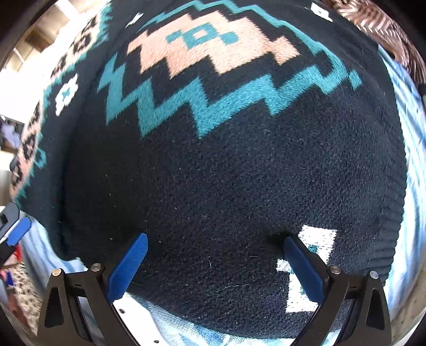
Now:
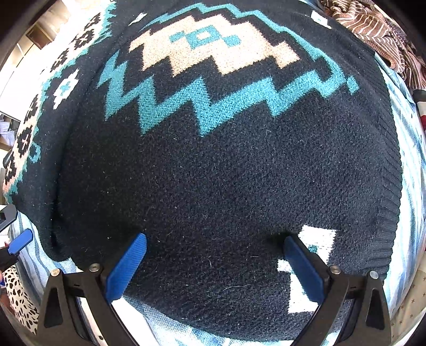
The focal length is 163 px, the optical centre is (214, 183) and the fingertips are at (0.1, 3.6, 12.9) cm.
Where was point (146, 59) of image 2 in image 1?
[143, 61]
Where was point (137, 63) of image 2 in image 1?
[135, 65]
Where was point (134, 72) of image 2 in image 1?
[132, 75]
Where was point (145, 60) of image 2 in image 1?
[142, 62]
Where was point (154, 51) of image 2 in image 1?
[152, 52]
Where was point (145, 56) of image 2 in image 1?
[142, 58]
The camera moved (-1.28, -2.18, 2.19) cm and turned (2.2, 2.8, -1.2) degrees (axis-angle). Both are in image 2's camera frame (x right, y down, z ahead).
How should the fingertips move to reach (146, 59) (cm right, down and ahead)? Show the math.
In image 1: (143, 61)
Lens distortion: too large to triangulate
Depth ≈ 13.6 cm
Right of the camera ≈ -7.9 cm
Down from the camera ≈ -14.4 cm
Offset = (right, down, depth) − fingertips = (-7.9, -14.4, 13.6) − (0.1, 3.6, 12.9) = (-8.0, -18.0, 0.7) cm
Between the fingers? no
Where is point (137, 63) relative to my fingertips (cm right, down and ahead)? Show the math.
In image 1: (135, 65)
Lens distortion: too large to triangulate
Depth ≈ 13.7 cm
Right of the camera ≈ -9.1 cm
Down from the camera ≈ -14.2 cm
Offset = (right, down, depth) − fingertips = (-9.1, -14.2, 13.7) − (0.1, 3.6, 12.9) = (-9.2, -17.8, 0.8) cm
Between the fingers? no
